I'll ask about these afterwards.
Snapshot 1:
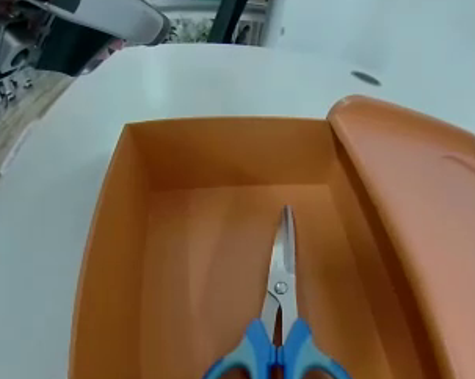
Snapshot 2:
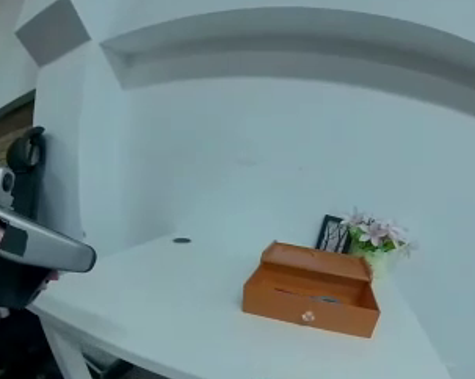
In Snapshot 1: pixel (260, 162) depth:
180 mm.
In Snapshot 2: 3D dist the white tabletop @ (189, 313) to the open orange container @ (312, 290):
286 mm.
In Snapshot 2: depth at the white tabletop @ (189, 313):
390 mm.
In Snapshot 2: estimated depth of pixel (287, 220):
818 mm.
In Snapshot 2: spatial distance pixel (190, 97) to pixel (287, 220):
596 mm.
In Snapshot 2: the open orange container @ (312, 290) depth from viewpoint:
490 mm.
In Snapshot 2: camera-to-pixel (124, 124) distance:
1055 mm.
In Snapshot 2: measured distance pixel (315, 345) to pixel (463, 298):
785 mm.
